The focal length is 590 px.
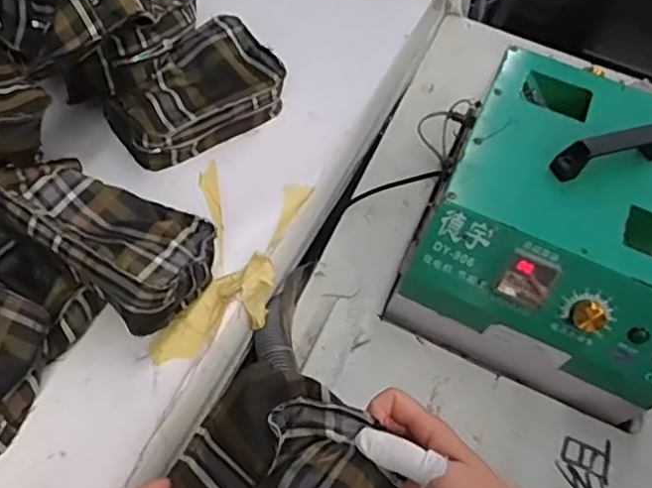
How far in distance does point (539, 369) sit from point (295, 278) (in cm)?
31.6

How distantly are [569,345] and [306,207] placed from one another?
0.324m

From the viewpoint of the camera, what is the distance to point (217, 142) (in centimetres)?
68.8

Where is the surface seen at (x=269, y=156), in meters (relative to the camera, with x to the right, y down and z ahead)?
(-0.072, -0.108, 0.719)

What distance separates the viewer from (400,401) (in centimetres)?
44.7

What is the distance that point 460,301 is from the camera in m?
0.693

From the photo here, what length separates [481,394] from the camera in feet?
2.418

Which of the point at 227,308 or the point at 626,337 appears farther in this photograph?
the point at 626,337

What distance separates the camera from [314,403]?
41.9cm

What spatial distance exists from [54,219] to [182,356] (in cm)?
17.6

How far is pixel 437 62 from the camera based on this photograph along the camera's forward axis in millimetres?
1063

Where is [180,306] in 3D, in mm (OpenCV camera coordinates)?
(-137, 59, 535)

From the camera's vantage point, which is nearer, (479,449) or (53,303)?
(53,303)

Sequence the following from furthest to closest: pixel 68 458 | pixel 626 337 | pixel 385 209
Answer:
pixel 385 209 > pixel 626 337 > pixel 68 458

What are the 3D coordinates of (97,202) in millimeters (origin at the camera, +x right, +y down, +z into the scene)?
(-213, -38, 525)

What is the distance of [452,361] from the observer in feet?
2.446

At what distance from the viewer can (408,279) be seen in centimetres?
70.9

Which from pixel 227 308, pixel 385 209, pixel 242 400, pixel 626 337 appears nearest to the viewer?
pixel 242 400

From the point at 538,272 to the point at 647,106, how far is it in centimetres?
28.2

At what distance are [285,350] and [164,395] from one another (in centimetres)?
18.6

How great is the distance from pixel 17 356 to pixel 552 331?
0.545 metres

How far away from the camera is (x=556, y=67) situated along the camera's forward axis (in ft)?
2.675

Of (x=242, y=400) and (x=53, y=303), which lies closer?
(x=242, y=400)
